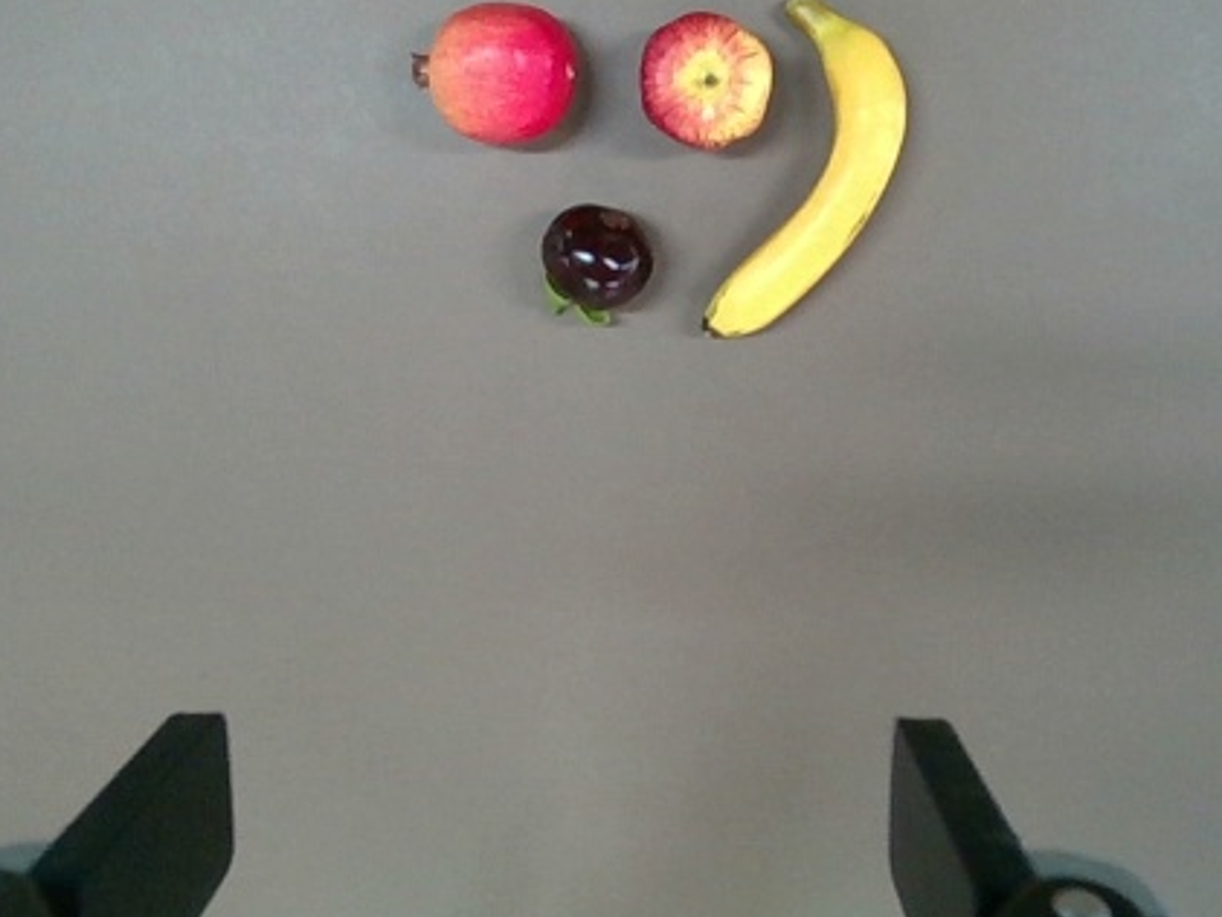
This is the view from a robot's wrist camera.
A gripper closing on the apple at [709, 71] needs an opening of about 7 cm.
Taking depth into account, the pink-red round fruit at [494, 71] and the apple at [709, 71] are 11 cm apart.
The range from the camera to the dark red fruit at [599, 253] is 60 cm.
